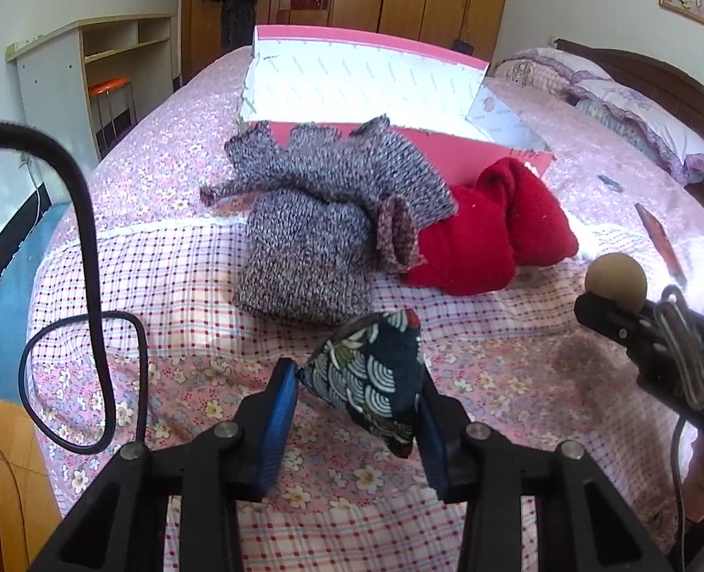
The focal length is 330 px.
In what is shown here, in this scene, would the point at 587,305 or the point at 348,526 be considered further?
the point at 587,305

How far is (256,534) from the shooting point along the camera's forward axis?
102 mm

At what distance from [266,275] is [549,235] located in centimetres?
19.6

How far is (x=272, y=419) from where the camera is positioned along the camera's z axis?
0.083 metres

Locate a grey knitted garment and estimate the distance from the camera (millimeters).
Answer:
(325, 219), 164 millimeters

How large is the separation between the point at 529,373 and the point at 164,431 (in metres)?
0.208

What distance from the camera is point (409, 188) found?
0.553ft

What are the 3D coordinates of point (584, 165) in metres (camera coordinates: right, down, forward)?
(0.384, -0.197, 0.412)

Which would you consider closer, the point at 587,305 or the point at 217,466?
the point at 217,466

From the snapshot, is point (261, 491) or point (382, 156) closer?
point (261, 491)

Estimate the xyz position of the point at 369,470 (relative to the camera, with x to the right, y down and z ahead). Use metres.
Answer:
(0.008, 0.084, 0.131)

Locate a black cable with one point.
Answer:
[93,293]

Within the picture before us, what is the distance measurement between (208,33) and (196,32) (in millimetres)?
117

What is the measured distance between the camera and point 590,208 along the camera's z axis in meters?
0.288

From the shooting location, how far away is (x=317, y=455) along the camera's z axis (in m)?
0.134

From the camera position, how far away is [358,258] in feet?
0.562

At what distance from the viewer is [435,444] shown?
77mm

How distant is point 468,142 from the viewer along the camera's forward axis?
8.49 inches

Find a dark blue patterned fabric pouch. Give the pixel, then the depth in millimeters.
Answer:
(373, 378), 100 millimeters
